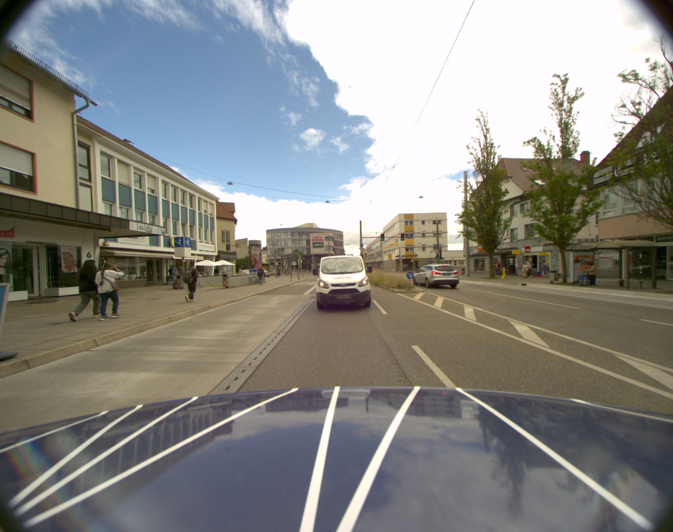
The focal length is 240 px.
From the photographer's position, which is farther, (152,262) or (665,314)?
(152,262)

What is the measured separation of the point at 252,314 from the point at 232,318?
78 centimetres

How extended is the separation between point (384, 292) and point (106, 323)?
11641 mm

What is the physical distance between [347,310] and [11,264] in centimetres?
1282

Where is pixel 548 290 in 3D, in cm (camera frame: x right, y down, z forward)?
(1346, 137, 1510)

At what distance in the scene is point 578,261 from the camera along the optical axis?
1554cm

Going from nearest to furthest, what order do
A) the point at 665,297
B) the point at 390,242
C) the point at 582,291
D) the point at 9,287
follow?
1. the point at 9,287
2. the point at 665,297
3. the point at 582,291
4. the point at 390,242

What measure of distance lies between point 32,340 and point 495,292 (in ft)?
56.5

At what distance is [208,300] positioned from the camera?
11.3m

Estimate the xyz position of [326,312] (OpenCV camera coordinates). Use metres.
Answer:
(-0.42, 1.61, 8.65)

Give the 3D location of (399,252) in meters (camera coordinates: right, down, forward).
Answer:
(16.10, -4.11, 61.70)

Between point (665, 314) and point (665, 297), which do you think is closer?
point (665, 314)

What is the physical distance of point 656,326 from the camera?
5.83 meters

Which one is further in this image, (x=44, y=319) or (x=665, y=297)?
(x=665, y=297)

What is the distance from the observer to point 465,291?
13.5 metres

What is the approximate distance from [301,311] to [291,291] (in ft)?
24.2

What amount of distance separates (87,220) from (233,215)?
83.0 ft

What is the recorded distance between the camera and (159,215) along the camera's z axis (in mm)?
19820

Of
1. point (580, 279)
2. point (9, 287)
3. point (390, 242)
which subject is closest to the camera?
point (9, 287)

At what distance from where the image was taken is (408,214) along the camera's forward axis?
199ft

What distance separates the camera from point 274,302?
11.3m

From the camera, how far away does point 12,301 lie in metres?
8.83

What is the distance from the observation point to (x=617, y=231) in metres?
17.3
